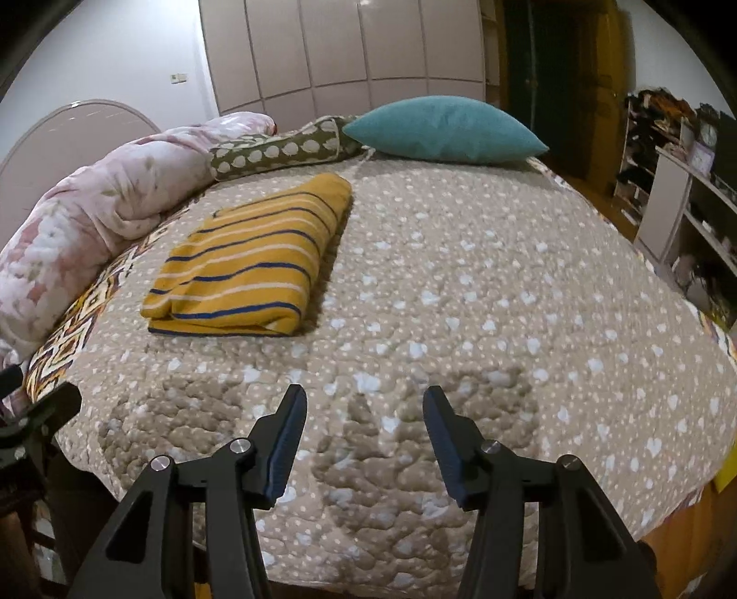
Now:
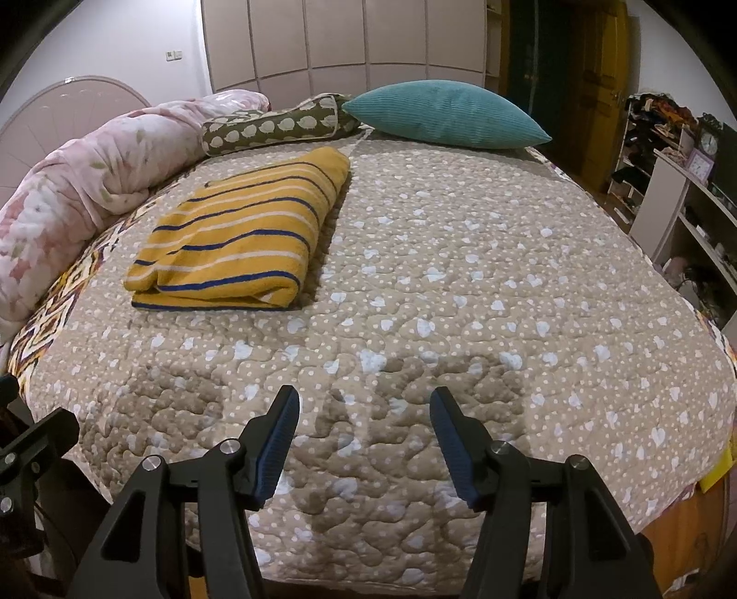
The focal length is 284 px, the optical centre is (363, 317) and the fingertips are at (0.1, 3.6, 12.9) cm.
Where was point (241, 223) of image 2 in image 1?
[246, 255]
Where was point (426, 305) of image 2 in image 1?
[419, 328]
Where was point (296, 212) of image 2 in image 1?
[297, 244]
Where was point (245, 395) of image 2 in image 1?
[253, 414]
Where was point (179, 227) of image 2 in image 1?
[190, 258]
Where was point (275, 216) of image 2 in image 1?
[278, 249]
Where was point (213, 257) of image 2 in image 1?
[221, 288]
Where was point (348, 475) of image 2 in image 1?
[343, 486]
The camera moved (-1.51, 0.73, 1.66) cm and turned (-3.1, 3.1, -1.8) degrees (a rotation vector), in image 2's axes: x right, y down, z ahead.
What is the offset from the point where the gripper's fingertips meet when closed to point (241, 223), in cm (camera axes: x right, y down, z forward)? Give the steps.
In image 1: (246, 255)
Lens distortion: too large to triangulate
Depth by eye ~ 22.3 cm
Right of the camera ~ -10.8 cm
Down from the camera ~ -8.3 cm
Offset = (right, down, depth) - fingertips = (-10.8, -8.3, 22.3) - (0.1, 3.6, 12.9) = (-10.9, -11.9, 9.4) cm
Between the fingers? no
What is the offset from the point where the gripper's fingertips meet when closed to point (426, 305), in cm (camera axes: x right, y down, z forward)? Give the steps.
In image 1: (419, 328)
Lens distortion: small
With the camera's turn undone = (419, 328) rotated by (3.1, -3.1, 1.8) degrees = (403, 314)
Disparity in x = 403 - 426 = -23 px
Pixels from centre = 403 - 363 = 40 px
Depth = (focal length * move right - pixels from centre * move ahead) / disparity = (284 * (-1.51) - 40 * 1.66) / (-23) = (-428.84 - 66.4) / (-23) = -495.24 / (-23) = 21.5 cm
Right of the camera = (x - centre x) * depth / focal length = (426 - 363) * 21.5 / 284 = 4.8 cm
Down from the camera = (y - centre y) * depth / focal length = (305 - 317) * 21.5 / 284 = -0.9 cm
Offset = (right, down, depth) - fingertips = (4.8, -0.9, 21.5) - (0.1, 3.6, 12.9) = (4.7, -4.5, 8.6) cm
Between the fingers? no
